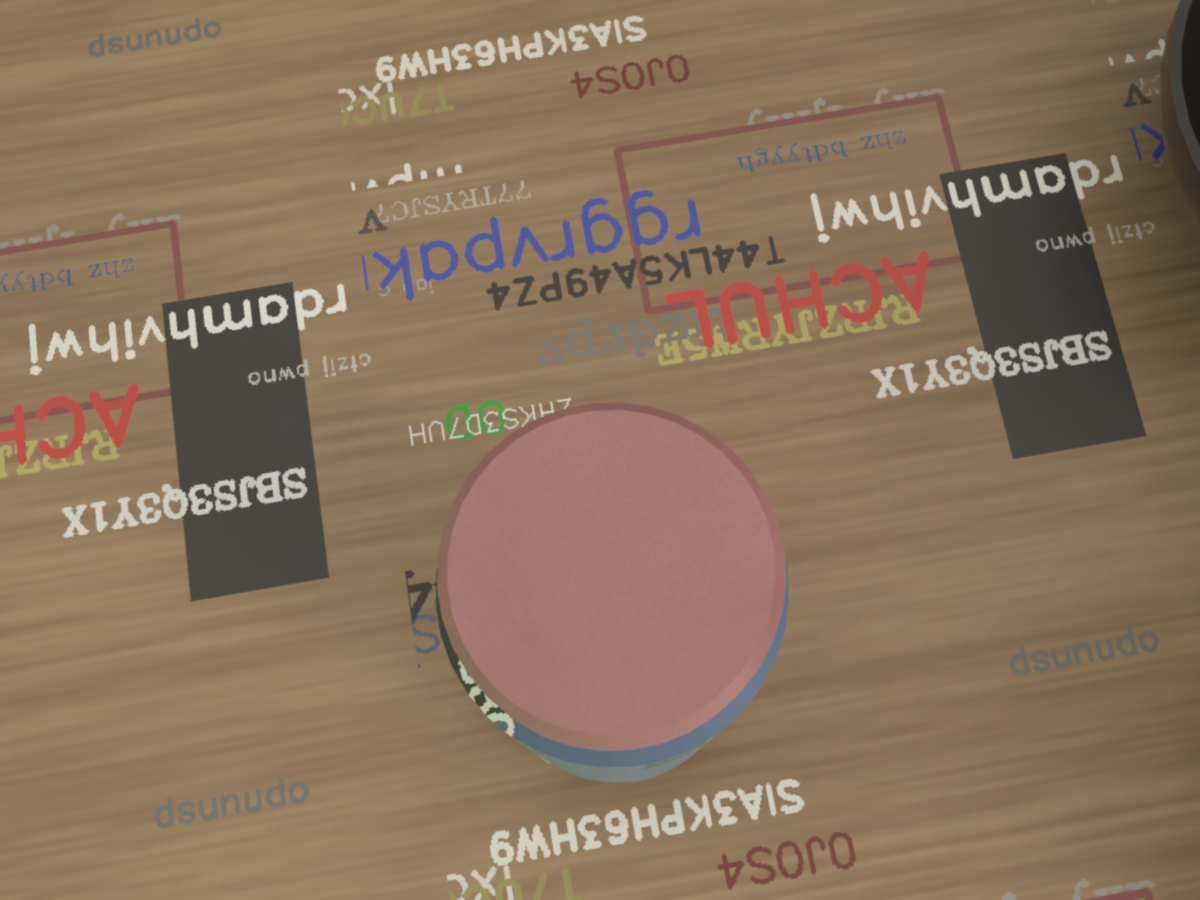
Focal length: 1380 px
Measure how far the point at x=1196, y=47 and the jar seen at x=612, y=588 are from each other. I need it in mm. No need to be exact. 279 mm.
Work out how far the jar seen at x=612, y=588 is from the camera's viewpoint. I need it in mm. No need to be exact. 234 mm.
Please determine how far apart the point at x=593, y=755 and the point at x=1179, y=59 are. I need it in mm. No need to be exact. 255 mm.
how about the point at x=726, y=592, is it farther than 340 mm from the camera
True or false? False.
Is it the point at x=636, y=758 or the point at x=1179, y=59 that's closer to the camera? The point at x=636, y=758.
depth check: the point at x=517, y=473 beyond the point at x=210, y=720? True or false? False.
